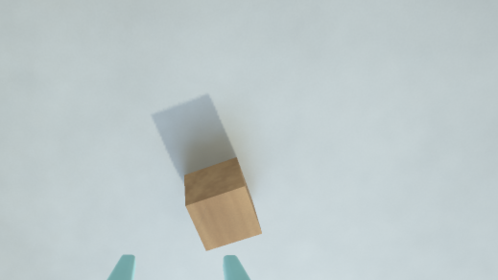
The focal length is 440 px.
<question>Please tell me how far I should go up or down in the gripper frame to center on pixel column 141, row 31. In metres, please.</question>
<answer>up: 0.05</answer>
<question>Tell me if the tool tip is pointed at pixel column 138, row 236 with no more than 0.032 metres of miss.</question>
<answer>nope</answer>
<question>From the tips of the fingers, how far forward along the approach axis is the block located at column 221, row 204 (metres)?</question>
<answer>0.07</answer>
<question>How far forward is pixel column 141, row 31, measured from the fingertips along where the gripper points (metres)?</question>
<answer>0.09</answer>
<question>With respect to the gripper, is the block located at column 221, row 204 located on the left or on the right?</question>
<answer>right</answer>
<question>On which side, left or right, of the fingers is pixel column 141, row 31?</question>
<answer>left</answer>
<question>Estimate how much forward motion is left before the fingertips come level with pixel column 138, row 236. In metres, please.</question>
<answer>0.09</answer>
